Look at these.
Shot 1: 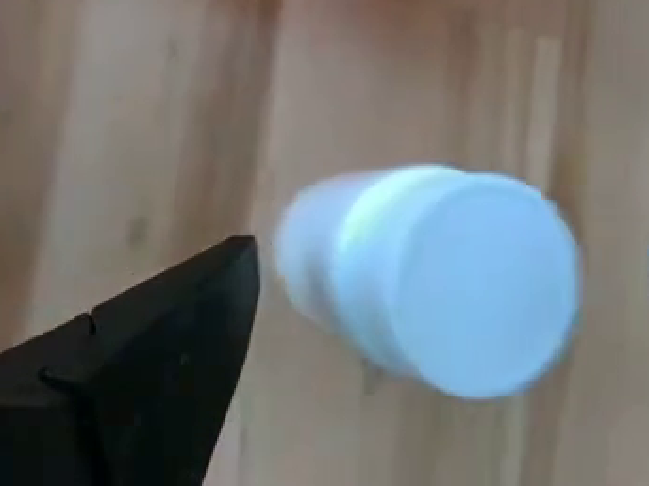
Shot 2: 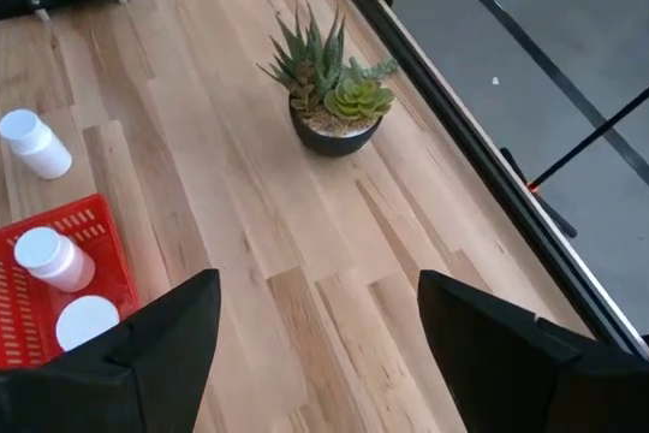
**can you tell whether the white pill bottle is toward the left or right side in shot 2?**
left

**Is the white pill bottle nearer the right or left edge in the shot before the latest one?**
right

